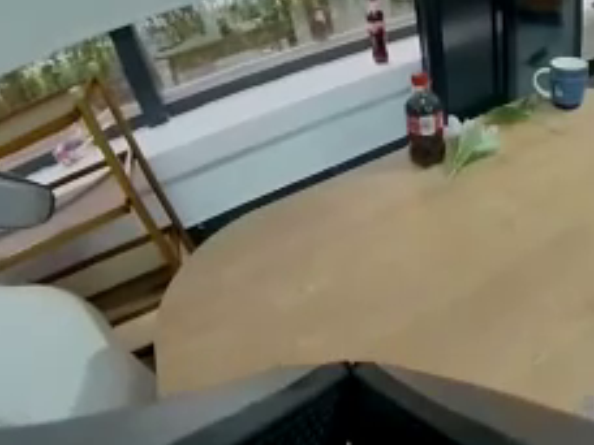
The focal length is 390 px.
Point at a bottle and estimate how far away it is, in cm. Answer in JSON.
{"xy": [425, 121], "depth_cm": 59.6}
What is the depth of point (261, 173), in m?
1.244
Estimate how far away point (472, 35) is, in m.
1.020
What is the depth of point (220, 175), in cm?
118.2
